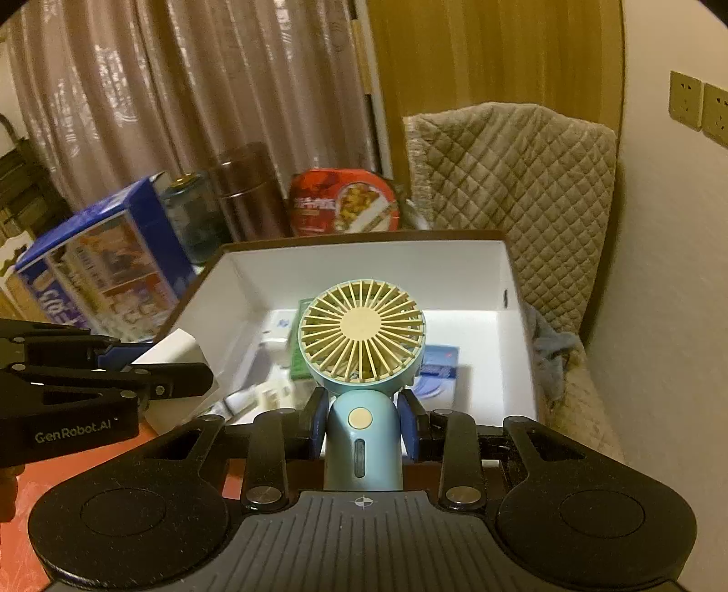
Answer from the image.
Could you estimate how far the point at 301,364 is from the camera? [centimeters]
31.3
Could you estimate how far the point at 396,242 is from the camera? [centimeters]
35.8
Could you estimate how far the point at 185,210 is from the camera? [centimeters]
52.9
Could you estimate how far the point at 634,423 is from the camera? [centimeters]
56.5
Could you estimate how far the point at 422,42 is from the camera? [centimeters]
41.5
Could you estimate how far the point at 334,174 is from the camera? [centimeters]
49.4
